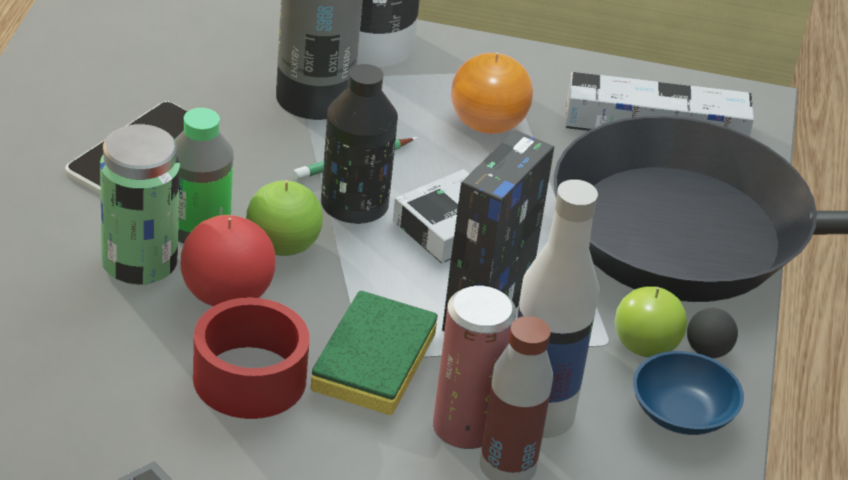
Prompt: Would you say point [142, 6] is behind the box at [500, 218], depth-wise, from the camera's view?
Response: yes

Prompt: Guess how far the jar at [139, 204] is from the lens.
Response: The depth is 1.72 meters.

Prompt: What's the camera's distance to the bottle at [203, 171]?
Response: The camera is 1.77 meters from the bottle at [203, 171].

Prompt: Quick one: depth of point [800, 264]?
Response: Point [800, 264] sits about 3.08 meters away.

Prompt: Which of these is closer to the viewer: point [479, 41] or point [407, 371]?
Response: Pretty sure it's point [407, 371].

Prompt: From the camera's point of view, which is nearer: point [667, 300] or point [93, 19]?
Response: Point [667, 300], I think.

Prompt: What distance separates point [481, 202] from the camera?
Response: Somewhere near 1.66 meters.

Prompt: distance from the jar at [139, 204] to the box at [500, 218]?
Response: 0.30 meters or so.

